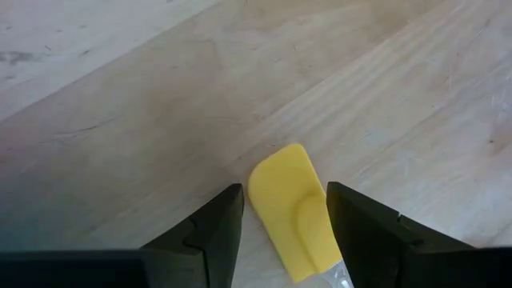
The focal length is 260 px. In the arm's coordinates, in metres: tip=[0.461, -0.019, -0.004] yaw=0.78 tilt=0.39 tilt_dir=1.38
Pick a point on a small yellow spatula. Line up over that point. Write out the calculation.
Small yellow spatula: at (286, 194)
Spot straight below the gripper: (282, 191)
Gap right in the image ≈ -0.001 m
Gap up in the image ≈ 0.001 m
Image right, in the arm's axes = (cos(yaw), sin(yaw)) = (cos(0.78), sin(0.78)) = (0.711, 0.703)
Image up, in the arm's axes = (-sin(yaw), cos(yaw)) = (-0.703, 0.711)
Move = gap right · image right + gap up · image up = -0.001 · (0.711, 0.703) + 0.001 · (-0.703, 0.711) = (-0.001, 0.000) m
Goal = tip + move = (0.461, -0.019) + (-0.001, 0.000) = (0.460, -0.019) m
Length of the move = √((-0.001)² + 0.000²) = 0.001 m
Already lined up (within 0.02 m)? 0.001 < 0.02, so yes
